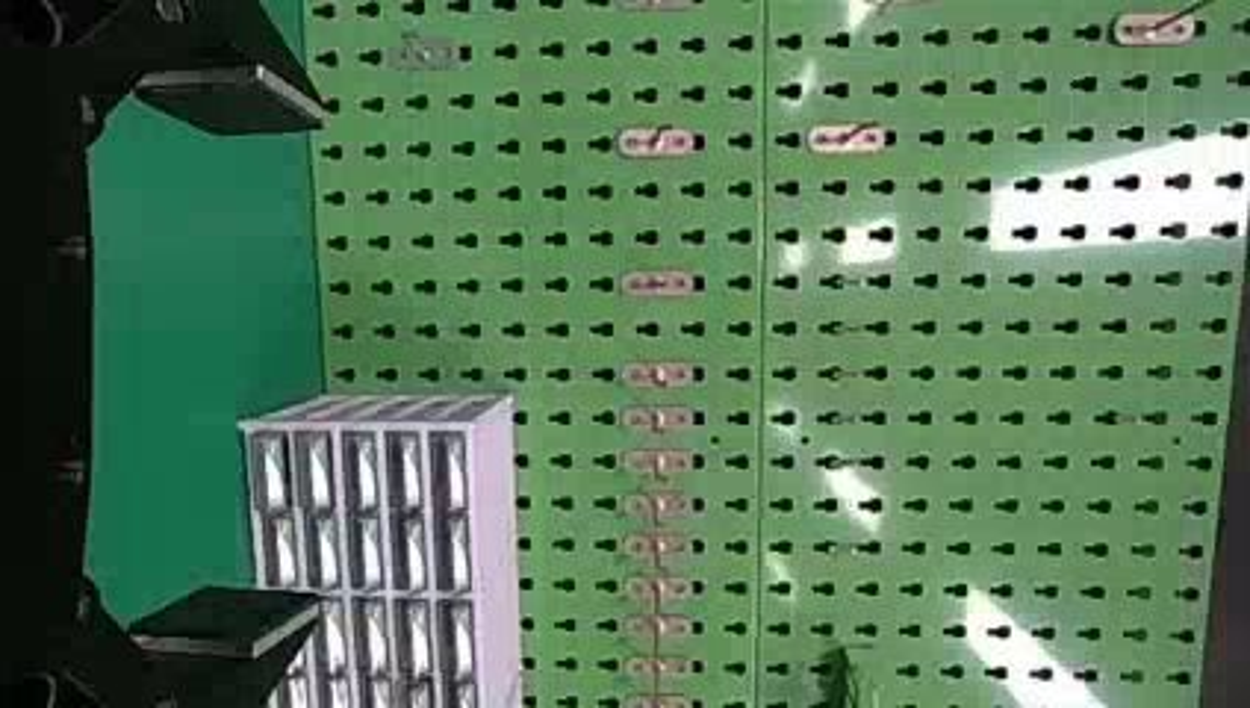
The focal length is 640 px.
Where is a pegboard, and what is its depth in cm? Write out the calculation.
Pixel: (947, 331)
Edge pixels: (328, 354), (1230, 354)
Apparent size = 1230 - 328 = 902 px
Real size ≈ 98.6 cm
Depth = focal length · real size / apparent size = 640 · 98.6 / 902 = 70.0 cm
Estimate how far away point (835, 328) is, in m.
0.701
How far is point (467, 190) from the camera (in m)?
0.728
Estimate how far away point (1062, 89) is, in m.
0.648
